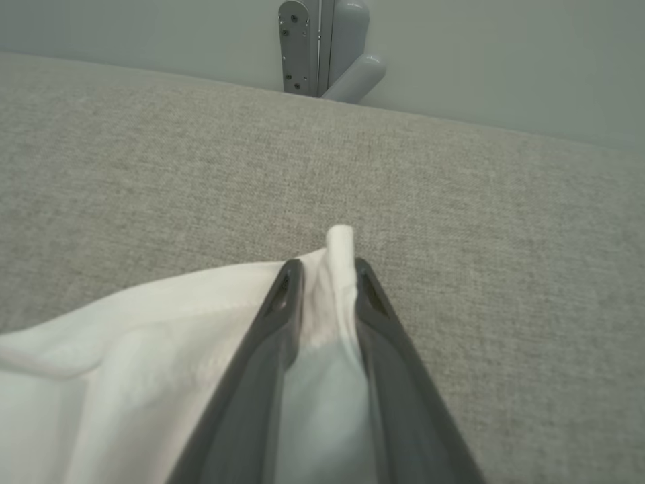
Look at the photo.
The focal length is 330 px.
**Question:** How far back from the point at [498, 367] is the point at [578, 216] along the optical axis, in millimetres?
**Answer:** ~33 millimetres.

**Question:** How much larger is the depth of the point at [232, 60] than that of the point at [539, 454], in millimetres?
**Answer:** ~243 millimetres.

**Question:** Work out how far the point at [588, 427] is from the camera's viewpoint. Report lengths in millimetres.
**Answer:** ~90 millimetres.

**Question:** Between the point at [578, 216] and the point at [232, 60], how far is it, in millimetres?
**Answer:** ~327 millimetres.

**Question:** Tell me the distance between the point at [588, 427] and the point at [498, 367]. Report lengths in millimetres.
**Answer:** ~27 millimetres.

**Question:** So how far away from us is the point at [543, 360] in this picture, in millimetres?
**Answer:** ~98 millimetres.

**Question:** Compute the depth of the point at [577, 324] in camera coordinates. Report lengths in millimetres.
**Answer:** ~105 millimetres.

